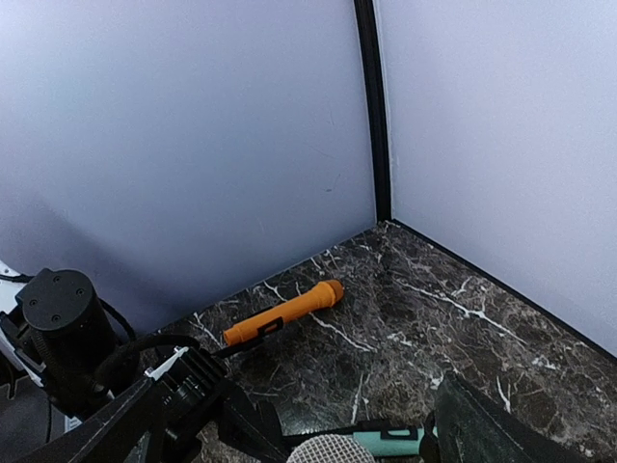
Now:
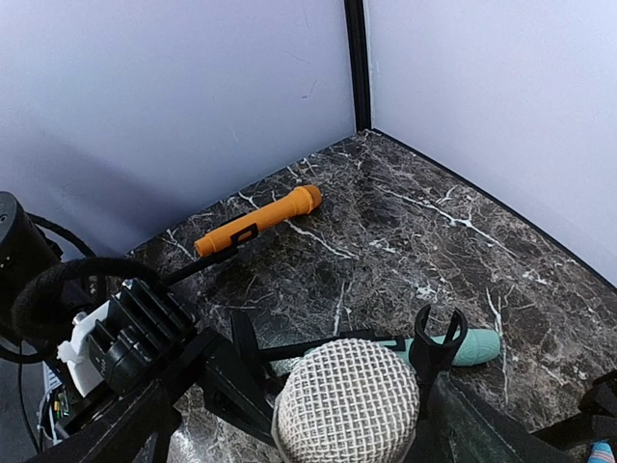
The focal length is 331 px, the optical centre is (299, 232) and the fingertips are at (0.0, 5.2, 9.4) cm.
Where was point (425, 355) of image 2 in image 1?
[432, 446]
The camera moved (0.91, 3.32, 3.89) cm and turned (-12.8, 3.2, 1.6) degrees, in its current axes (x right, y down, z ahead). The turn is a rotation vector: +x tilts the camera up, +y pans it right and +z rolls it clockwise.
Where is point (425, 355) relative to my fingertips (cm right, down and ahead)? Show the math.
In image 1: (432, 446)
Lens distortion: too large to triangulate
Depth by eye ≈ 20.0 cm
Right of the camera ≈ 8.4 cm
Down from the camera ≈ 8.2 cm
From the fingertips = (right, down, depth) − fingertips = (8.4, 8.2, 20.0) − (0.0, 5.2, 9.4) = (8.4, 3.0, 10.6) cm
Would closing now pinch that exact spot? no
